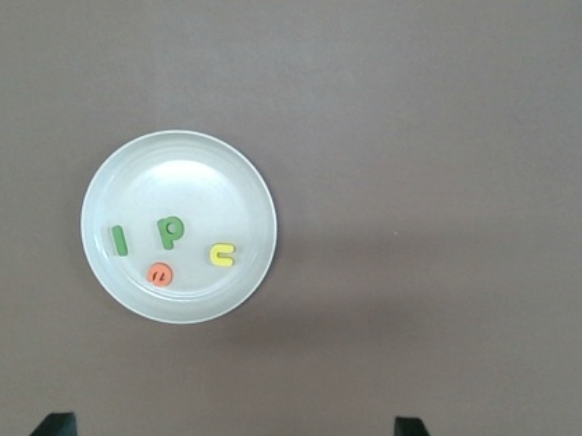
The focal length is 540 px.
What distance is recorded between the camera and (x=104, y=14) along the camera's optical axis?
535 mm

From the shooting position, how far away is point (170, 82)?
0.546 metres

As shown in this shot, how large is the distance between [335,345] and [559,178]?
294 millimetres

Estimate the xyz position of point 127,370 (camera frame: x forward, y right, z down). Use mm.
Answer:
(586, -182, 169)

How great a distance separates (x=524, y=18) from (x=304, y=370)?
0.429 meters

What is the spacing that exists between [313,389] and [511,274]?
0.249m

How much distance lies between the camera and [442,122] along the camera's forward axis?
55.7cm

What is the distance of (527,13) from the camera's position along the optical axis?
0.544 meters

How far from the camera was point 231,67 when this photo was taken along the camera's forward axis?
0.545 m

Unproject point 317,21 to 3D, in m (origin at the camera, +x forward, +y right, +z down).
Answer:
(0.541, 0.026, -0.196)

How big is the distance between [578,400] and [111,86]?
2.002ft

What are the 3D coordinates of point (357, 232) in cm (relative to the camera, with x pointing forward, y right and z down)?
(57.1, 7.0, 1.6)

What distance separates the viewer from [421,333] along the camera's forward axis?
1.925 feet

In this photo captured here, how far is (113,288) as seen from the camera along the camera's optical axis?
0.553 metres

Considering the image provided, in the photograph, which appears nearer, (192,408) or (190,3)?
(190,3)

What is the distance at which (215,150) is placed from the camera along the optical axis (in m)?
0.545

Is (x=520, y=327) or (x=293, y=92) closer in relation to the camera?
(x=293, y=92)

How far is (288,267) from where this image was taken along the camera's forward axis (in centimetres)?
57.4

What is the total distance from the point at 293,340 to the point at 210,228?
153 millimetres

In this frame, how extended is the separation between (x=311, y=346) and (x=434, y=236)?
17.7 cm

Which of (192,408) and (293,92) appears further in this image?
(192,408)
